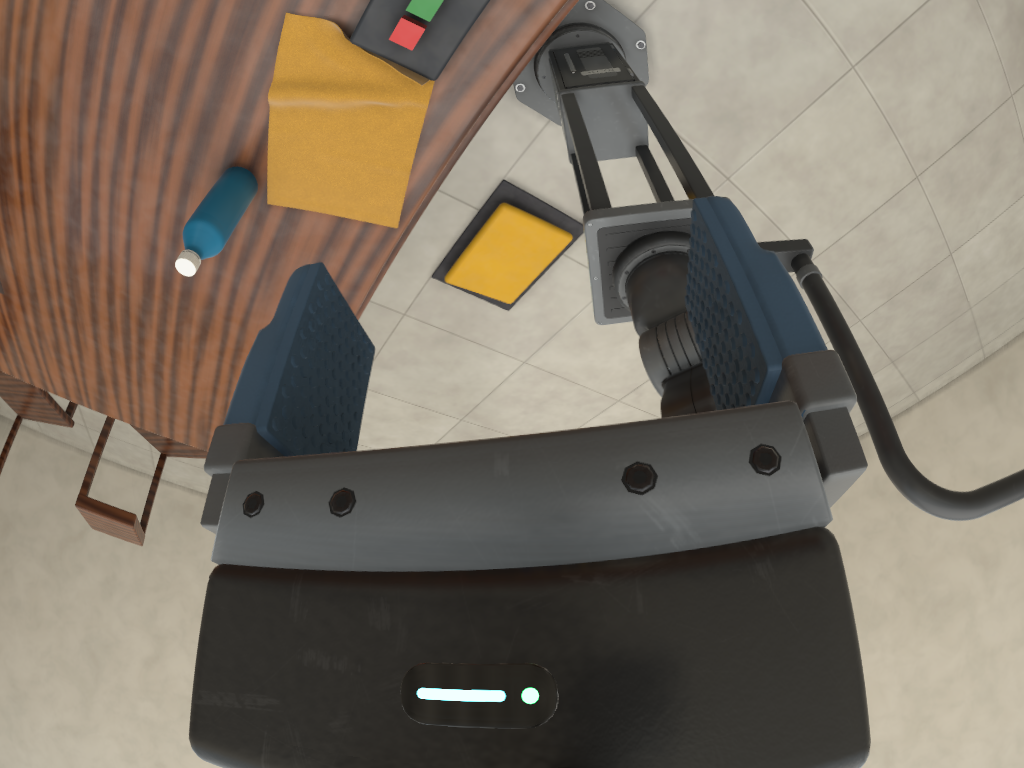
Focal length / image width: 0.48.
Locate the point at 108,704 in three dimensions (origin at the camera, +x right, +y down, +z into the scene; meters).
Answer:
(-3.088, 2.453, 2.249)

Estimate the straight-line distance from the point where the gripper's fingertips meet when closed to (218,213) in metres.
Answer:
0.609

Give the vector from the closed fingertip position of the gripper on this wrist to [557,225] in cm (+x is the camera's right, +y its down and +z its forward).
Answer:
(15.5, -51.1, 147.3)

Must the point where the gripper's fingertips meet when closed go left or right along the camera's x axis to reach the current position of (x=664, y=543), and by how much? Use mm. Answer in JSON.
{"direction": "right", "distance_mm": 19}

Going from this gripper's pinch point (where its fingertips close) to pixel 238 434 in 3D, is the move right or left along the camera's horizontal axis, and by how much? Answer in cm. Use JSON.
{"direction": "left", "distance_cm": 5.6}

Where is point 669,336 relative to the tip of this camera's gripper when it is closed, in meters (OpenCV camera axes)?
(0.166, -0.022, 0.369)

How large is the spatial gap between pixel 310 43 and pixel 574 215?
3.967 feet

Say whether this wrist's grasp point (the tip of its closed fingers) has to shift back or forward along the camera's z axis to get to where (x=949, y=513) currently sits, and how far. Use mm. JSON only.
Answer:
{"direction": "forward", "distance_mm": 228}

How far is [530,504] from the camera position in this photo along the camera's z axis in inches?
2.50

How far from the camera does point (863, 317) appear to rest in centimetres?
196.3

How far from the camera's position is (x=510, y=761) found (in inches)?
1.73

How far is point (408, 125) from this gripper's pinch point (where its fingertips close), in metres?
0.577

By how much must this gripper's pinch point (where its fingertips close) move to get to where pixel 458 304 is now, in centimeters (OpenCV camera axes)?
(-21.3, -28.8, 179.6)

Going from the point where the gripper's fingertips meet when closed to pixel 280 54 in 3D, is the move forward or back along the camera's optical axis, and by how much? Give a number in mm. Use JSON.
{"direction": "forward", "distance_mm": 350}

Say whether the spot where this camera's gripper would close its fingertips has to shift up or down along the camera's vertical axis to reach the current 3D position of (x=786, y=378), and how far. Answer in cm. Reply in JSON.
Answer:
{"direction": "down", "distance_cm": 2.7}

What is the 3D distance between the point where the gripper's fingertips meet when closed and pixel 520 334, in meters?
1.960

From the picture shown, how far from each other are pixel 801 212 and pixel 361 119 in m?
1.607

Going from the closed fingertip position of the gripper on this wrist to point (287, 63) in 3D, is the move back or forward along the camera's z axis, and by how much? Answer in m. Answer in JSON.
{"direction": "forward", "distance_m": 0.363}

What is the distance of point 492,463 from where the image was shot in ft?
0.224

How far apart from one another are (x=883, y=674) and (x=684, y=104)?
3504 millimetres
